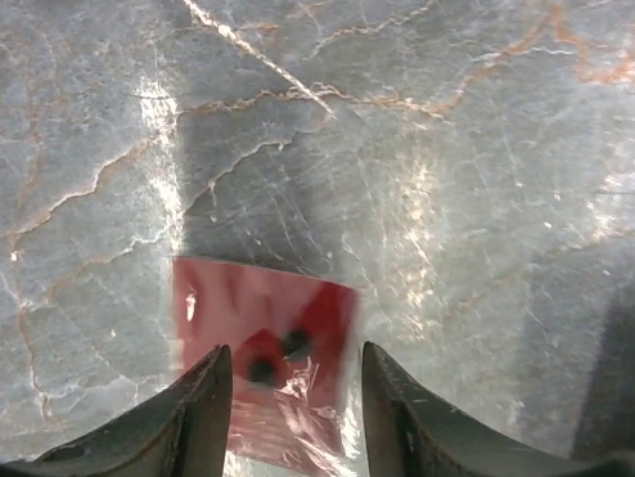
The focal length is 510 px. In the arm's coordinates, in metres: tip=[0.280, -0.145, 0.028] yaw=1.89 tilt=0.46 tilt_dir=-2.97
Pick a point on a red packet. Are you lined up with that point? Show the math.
Red packet: pixel (284, 323)
Spot straight below the gripper: (292, 338)
Offset right in the picture ≈ -0.003 m
Offset up in the picture ≈ 0.005 m
Picture right, in the arm's axes = (cos(yaw), sin(yaw)) = (cos(1.89), sin(1.89)) = (-0.314, 0.949)
Picture up, in the arm's axes = (-sin(yaw), cos(yaw)) = (-0.949, -0.314)
Move = offset right × picture right + offset up × picture up = -0.003 × (-0.314, 0.949) + 0.005 × (-0.949, -0.314) = (-0.004, -0.004) m
New position = tip + move = (0.280, -0.145) + (-0.004, -0.004) = (0.276, -0.149) m
Distance to move = √((-0.004)² + (-0.004)²) = 0.006 m
Lined up (within 0.02 m)? 0.006 < 0.02, so yes
